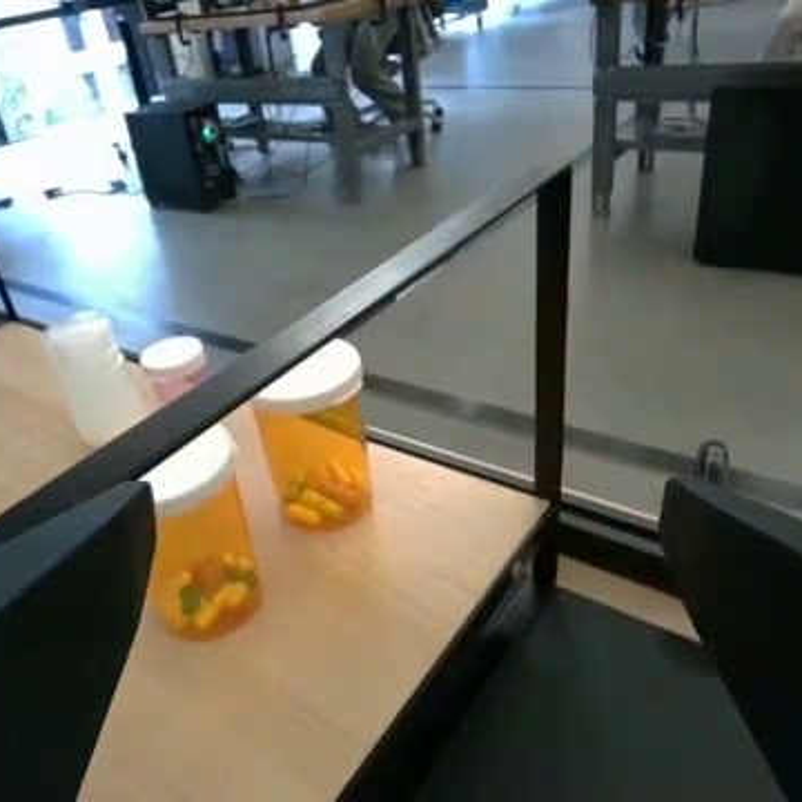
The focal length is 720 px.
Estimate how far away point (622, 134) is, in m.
3.25
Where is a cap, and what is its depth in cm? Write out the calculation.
Pixel: (319, 382)
Edges: (280, 411), (360, 355)
Size in pixels = √((360 − 280)² + (411 − 355)²) = 98 px
Physical size ≈ 3.7 cm
Distance = focal length × physical size / size in pixels = 720 × 3.7 / 98 = 27.2 cm
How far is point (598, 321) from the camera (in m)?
2.28
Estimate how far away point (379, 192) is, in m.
3.37
